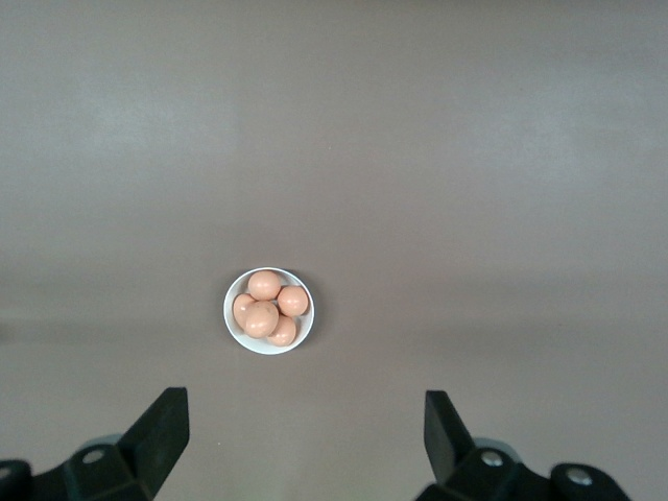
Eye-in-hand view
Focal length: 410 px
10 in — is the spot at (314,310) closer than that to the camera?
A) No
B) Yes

A) No

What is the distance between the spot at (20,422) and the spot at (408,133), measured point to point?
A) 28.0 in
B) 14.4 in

A) 28.0 in

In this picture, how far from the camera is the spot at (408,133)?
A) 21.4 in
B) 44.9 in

A) 21.4 in

